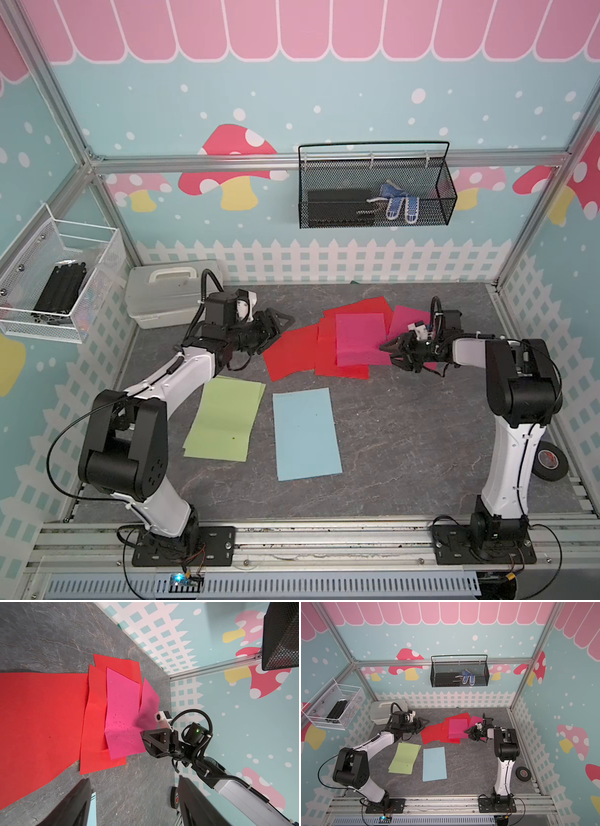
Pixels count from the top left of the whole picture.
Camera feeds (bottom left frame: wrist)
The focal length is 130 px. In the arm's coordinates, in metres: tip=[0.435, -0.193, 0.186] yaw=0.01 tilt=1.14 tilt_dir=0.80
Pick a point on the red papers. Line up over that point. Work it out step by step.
Red papers: pixel (14, 725)
Where the gripper would land: (34, 767)
Gap right in the image ≈ -0.030 m
Gap up in the image ≈ 0.052 m
Image right, in the arm's axes = (cos(yaw), sin(yaw)) = (cos(0.01), sin(0.01)) = (1.000, 0.010)
Image up, in the arm's axes = (-sin(yaw), cos(yaw)) = (-0.010, 1.000)
Move = gap right × image right + gap up × image up = -0.030 × (1.000, 0.010) + 0.052 × (-0.010, 1.000) = (-0.031, 0.052) m
Goal = tip + move = (0.435, -0.193) + (-0.031, 0.052) = (0.404, -0.141) m
Length of the move = √((-0.031)² + 0.052²) = 0.061 m
Lined up to begin with (within 0.02 m)? 0.061 ≥ 0.02, so no
